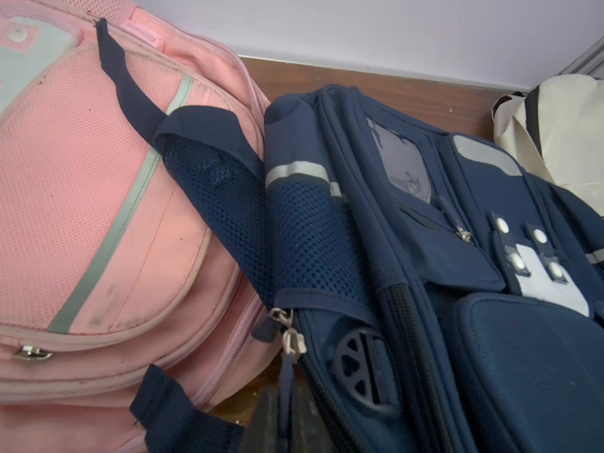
What's the camera depth reading for the spot at pixel (273,201)? Measure in inches. -> 5.3 inches.
What depth does the camera see the spot at pixel (70,101) at? Measure in inches. -> 6.4 inches or so.
How far from the camera would you say the spot at pixel (254,381) is? Measure in inches. -> It's 6.9 inches away.
Figure out whether the spot at pixel (463,142) or the spot at pixel (114,394) is nearer the camera. -> The spot at pixel (114,394) is closest.
